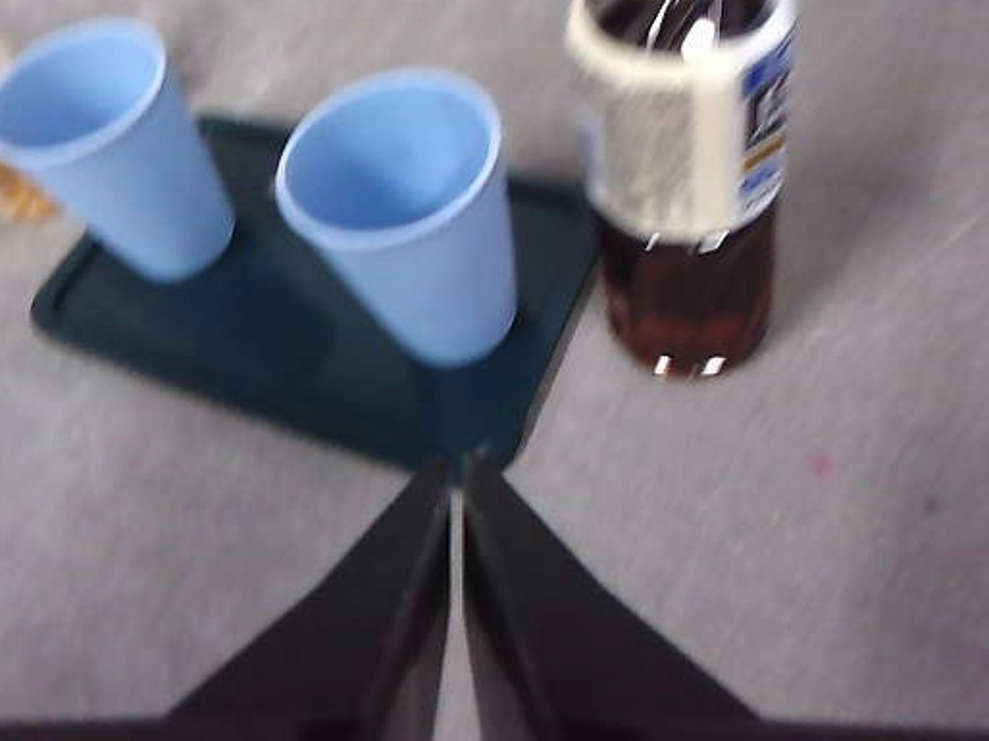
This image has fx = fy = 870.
Query: How far to the side of the end effector does the dark bottle at <678, 37> lie?
A: left by 2.2 in
B: right by 2.2 in
Result: B
Query: What's the camera depth reading for the dark tray at <264, 335>?
A: 16.1 in
B: 3.5 in
C: 7.5 in
Result: A
Query: In gripper-forward terms, how far away is the dark bottle at <678, 37> from the tips?
A: 1.0 in
B: 9.8 in
C: 2.1 in
D: 4.6 in
Result: D
Query: Shift the hand to face the label at <687, 133>: how much over and up or down?
A: left by 2.4 in, up by 1.0 in
B: right by 2.4 in, up by 1.0 in
C: left by 2.4 in, down by 1.0 in
D: right by 2.4 in, down by 1.0 in
Result: B
Query: In the approach direction, what's the distance between the fingertips and the label at <687, 133>?
A: 9.7 in
B: 39.6 in
C: 19.6 in
D: 4.8 in
Result: D
Query: Is the dark tray at <264, 335> on the left or right of the gripper as seen in the photo?
A: right
B: left
Result: B
Query: What's the vertical misalignment between the gripper heading and the dark bottle at <678, 37>, seen in the wrist cam?
A: up by 2.0 in
B: down by 2.0 in
Result: A
